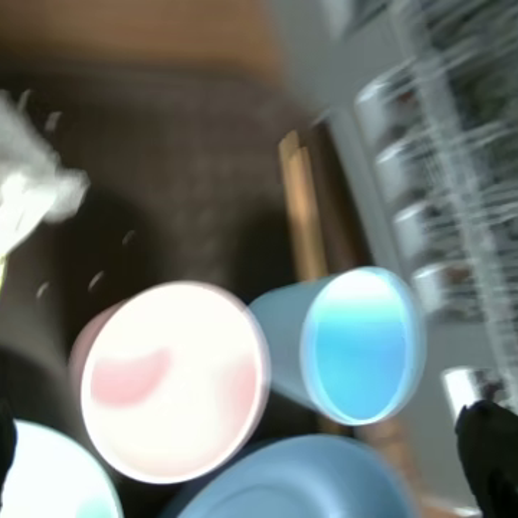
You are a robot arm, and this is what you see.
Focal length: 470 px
Wedging a spacer between the pink cup at (174, 380) and the light-blue cup at (341, 323), should it be placed just left or right of the pink cup at (174, 380) in the image?
Answer:
Right
Sweeping the pink cup at (174, 380) farther from the light-blue cup at (341, 323): fingers go on which side of the pink cup at (174, 380), right or left, in the camera view?
Answer:
Right
